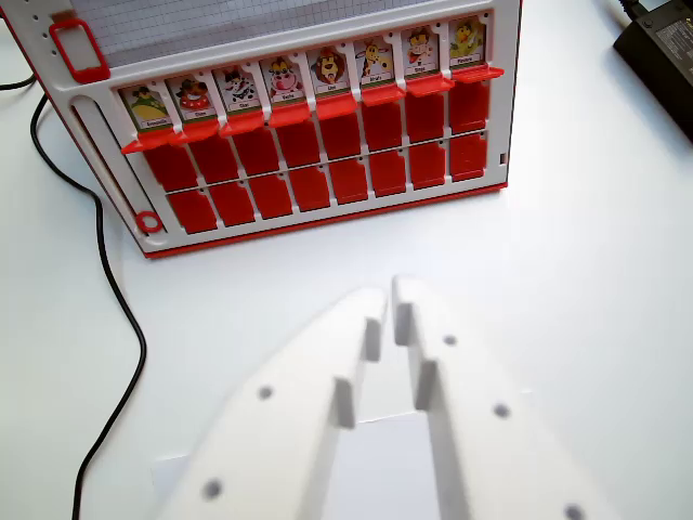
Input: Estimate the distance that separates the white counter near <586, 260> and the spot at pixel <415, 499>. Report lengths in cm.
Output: About 21.2 cm.
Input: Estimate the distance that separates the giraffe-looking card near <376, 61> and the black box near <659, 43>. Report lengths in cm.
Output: About 24.5 cm.
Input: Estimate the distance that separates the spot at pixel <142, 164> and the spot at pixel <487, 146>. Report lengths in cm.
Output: About 25.3 cm.
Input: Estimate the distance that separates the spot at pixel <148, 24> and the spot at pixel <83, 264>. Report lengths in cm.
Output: About 20.1 cm.
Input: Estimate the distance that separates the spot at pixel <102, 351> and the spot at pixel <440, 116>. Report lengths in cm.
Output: About 31.1 cm.
